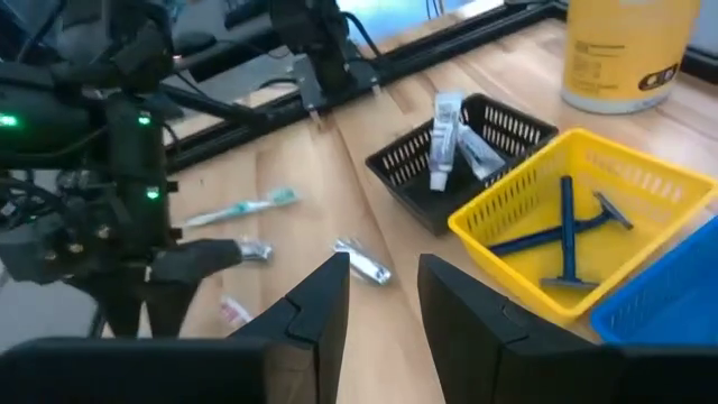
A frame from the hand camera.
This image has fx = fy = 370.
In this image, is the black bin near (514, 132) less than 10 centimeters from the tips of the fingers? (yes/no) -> No
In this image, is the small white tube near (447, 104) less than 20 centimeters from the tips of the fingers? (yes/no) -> No
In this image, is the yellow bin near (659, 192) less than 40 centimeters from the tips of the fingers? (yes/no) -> Yes
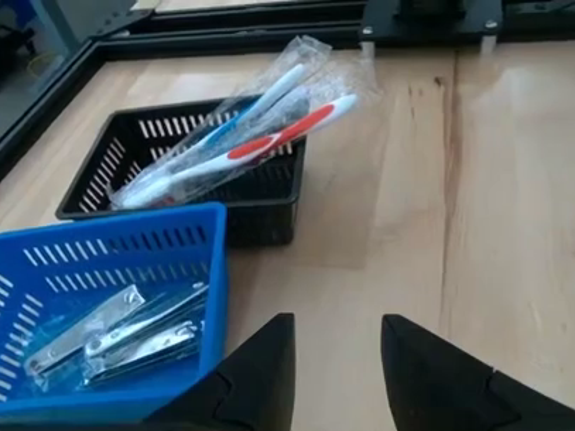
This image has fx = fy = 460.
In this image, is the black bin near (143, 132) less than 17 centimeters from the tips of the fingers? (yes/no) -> No
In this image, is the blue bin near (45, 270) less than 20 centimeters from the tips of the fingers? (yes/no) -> No
